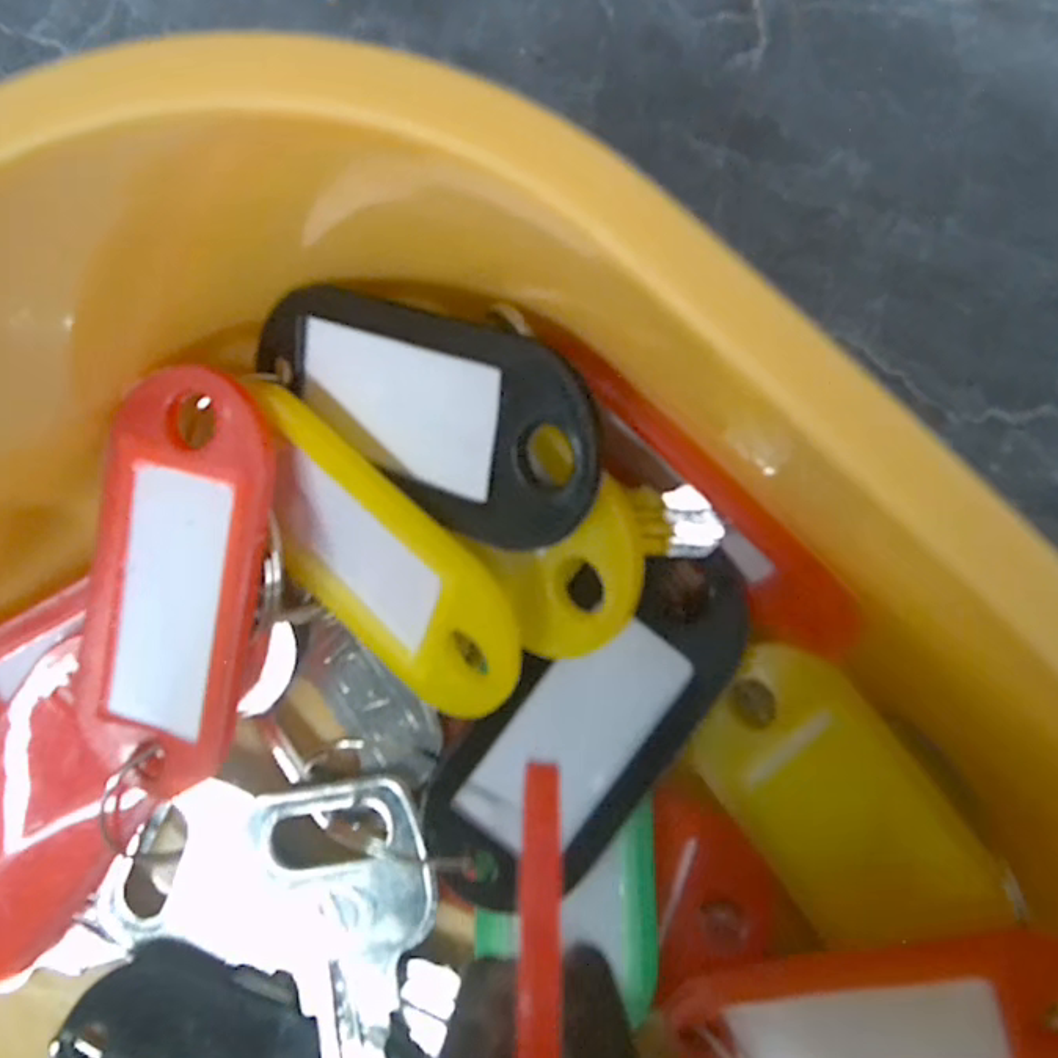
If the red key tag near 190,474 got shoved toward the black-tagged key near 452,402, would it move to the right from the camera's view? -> Yes.
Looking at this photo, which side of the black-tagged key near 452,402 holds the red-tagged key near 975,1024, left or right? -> Right.
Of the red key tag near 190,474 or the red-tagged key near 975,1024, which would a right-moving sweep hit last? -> The red-tagged key.
